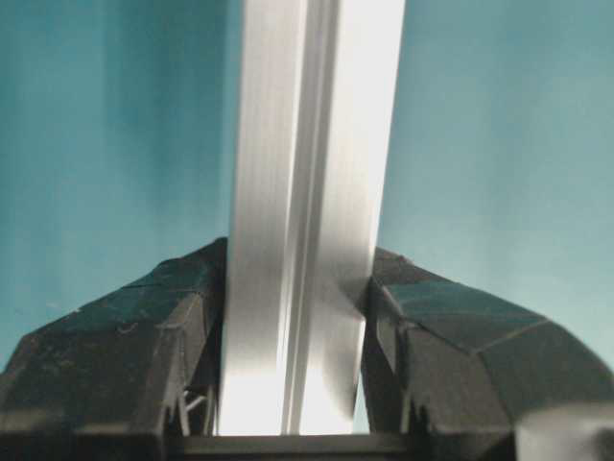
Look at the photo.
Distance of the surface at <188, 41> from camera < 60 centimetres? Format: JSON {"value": true}
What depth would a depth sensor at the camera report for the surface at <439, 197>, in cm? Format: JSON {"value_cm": 29.2}
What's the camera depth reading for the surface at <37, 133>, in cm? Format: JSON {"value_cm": 28.2}
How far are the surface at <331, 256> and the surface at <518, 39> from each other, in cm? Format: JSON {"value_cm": 19.5}
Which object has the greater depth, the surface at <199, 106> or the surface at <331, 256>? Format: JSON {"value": "surface at <199, 106>"}
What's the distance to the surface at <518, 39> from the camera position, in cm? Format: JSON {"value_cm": 27.1}
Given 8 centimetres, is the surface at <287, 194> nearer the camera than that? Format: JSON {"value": false}
